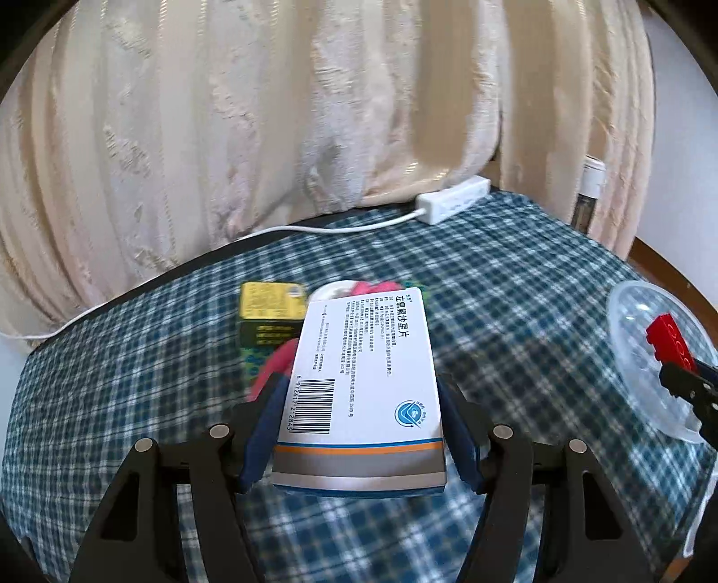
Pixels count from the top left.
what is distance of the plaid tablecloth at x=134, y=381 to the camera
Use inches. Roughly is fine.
approx. 9 inches
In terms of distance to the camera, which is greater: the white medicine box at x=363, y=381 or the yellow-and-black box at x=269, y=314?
the yellow-and-black box
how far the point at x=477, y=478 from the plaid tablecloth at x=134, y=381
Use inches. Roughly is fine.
approx. 13 inches
